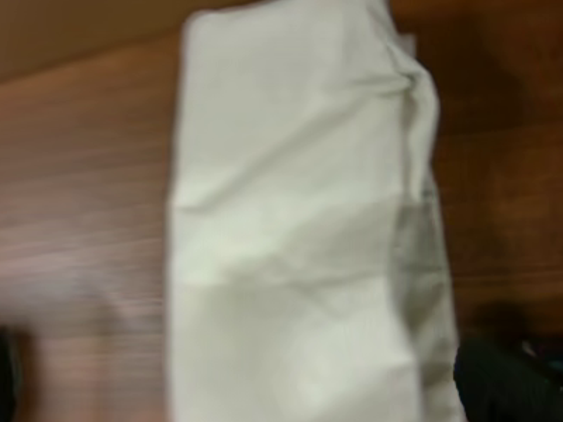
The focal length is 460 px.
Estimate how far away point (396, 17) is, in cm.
32.1
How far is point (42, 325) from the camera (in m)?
0.353
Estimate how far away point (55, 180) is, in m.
0.378
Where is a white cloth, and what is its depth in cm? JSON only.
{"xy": [313, 332], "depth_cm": 25.8}
